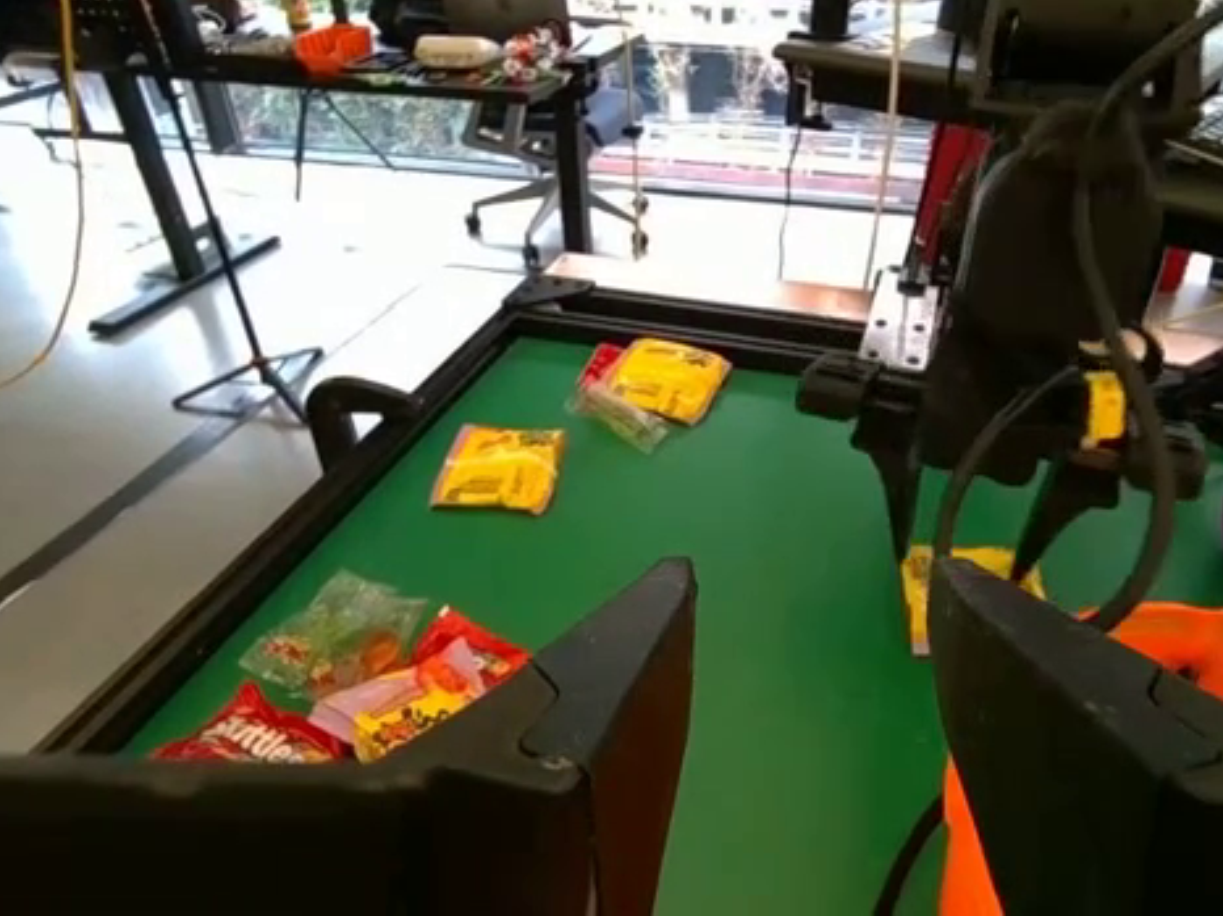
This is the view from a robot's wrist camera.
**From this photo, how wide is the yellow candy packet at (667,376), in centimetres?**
7.7 centimetres.

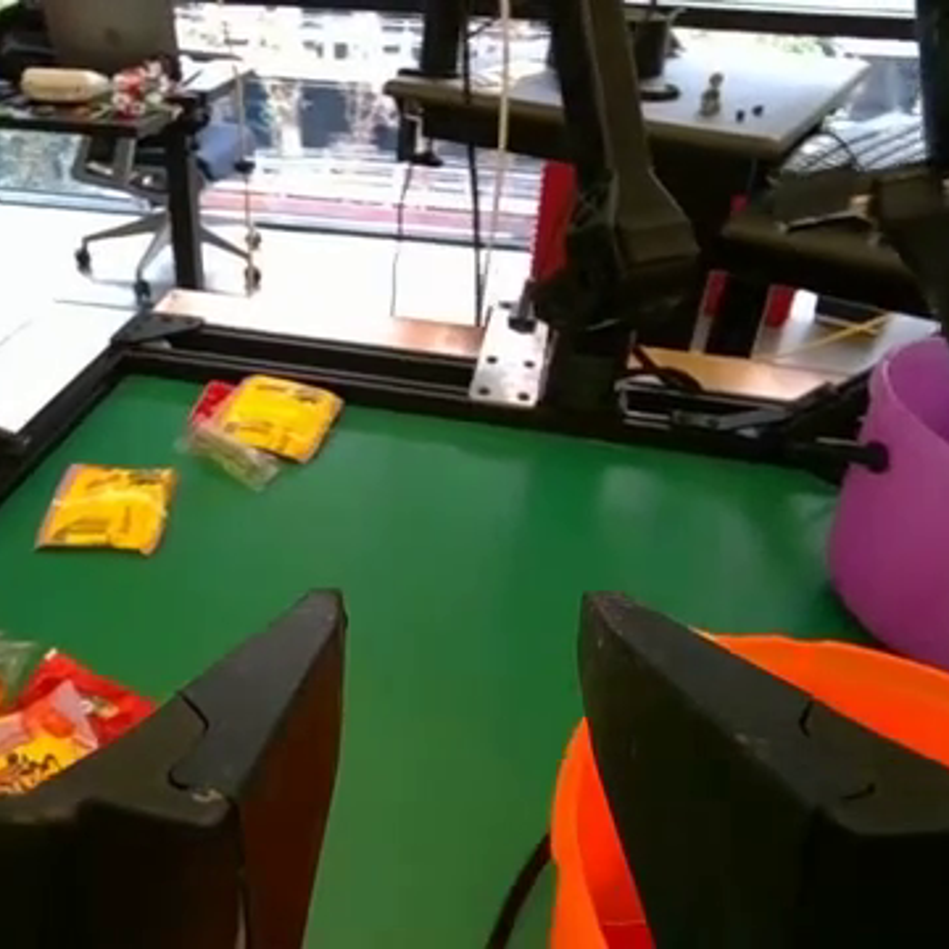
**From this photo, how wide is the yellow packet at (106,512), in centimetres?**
7.5 centimetres.

